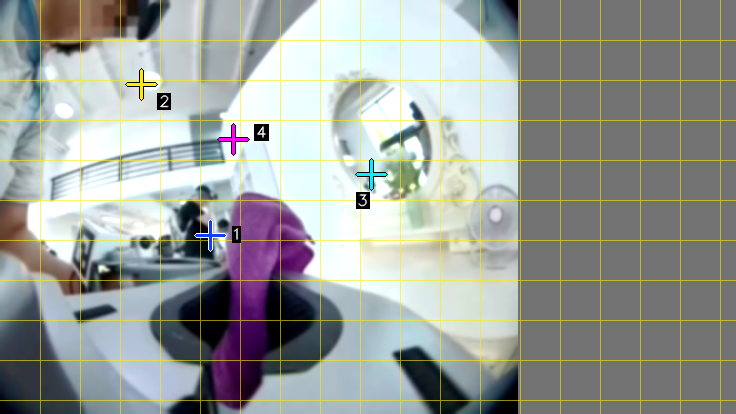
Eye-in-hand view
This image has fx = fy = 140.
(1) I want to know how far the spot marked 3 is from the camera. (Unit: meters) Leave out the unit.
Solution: 0.59
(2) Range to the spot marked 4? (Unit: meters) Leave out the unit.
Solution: 2.69
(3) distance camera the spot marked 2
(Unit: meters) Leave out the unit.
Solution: 2.62
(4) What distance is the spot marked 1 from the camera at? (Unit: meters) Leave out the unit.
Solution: 1.45
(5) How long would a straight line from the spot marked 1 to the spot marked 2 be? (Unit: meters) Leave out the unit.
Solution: 5.26
